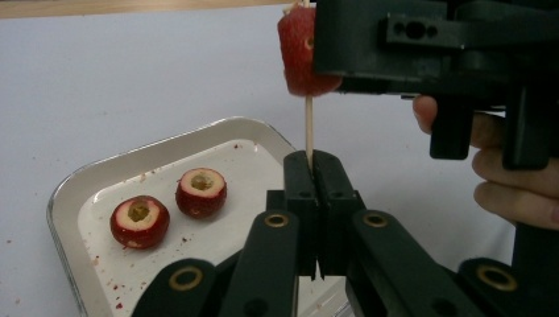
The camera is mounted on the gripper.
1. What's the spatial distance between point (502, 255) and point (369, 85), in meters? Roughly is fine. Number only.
0.19
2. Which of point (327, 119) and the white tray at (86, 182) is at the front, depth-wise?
white tray at (86, 182)
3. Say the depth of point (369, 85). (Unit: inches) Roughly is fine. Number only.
5
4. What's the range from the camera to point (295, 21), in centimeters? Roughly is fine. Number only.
9
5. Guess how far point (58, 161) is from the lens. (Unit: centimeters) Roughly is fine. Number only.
19
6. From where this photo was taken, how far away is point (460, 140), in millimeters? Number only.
143
